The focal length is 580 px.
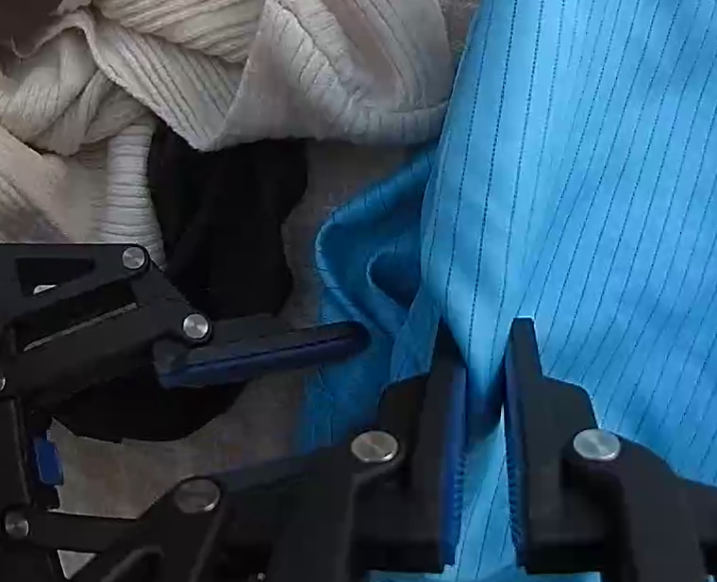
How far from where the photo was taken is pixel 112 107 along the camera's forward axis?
0.17m

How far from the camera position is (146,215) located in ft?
0.59

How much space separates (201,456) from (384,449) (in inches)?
5.91

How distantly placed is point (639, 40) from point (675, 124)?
0.068 feet

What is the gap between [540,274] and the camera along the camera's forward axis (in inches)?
4.68

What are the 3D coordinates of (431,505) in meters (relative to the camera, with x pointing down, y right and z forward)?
(0.028, 0.008, 0.071)

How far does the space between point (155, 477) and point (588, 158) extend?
0.20 meters

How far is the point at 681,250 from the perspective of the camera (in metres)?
0.11

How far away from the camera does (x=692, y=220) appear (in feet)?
0.37

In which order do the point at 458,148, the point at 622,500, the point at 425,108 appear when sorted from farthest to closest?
the point at 425,108
the point at 458,148
the point at 622,500

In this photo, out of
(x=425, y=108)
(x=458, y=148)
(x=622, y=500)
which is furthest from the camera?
(x=425, y=108)

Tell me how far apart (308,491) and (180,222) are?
0.418 feet

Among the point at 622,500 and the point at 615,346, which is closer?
the point at 622,500

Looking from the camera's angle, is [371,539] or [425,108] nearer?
[371,539]

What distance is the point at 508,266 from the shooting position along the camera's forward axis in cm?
10.0

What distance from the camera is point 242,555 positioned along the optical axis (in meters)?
0.07

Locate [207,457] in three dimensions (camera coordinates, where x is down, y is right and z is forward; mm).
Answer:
(63, -58, 206)

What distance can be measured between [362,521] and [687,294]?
90mm

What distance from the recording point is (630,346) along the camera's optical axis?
12.0cm

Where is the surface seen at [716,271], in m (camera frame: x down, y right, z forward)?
(-0.002, 0.079, 0.113)

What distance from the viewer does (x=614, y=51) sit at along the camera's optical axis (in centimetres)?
10.4

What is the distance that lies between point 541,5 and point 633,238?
0.178 ft

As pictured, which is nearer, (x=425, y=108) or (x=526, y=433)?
(x=526, y=433)
